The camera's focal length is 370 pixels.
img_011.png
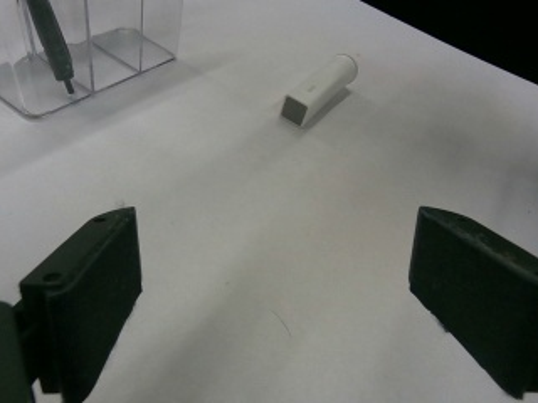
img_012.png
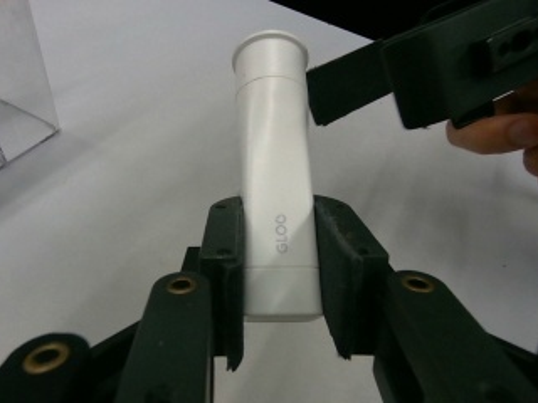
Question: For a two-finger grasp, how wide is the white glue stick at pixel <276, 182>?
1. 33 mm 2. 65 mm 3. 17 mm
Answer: 3

